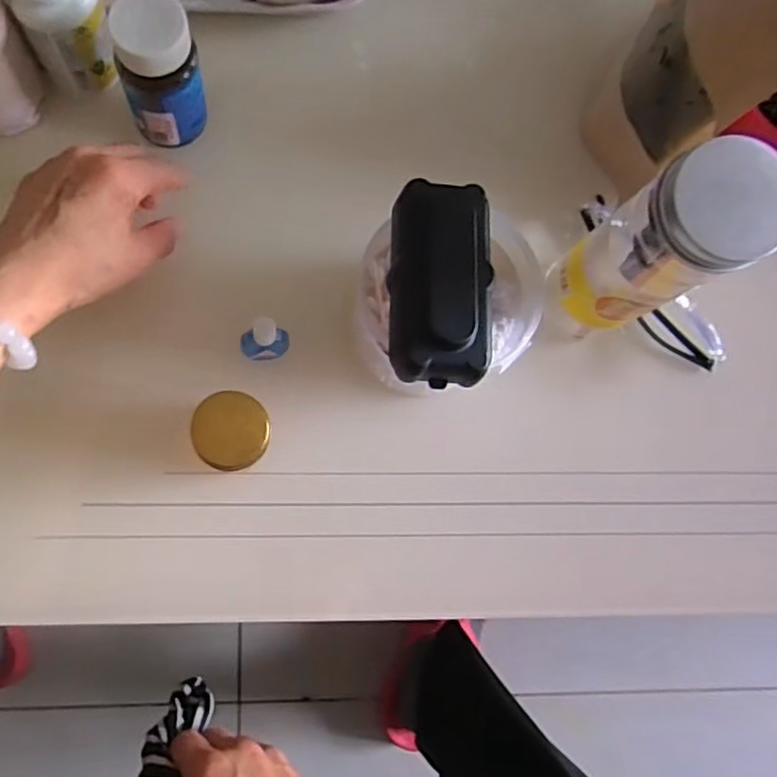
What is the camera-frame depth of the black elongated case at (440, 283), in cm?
31.9
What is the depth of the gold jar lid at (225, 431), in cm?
33.1
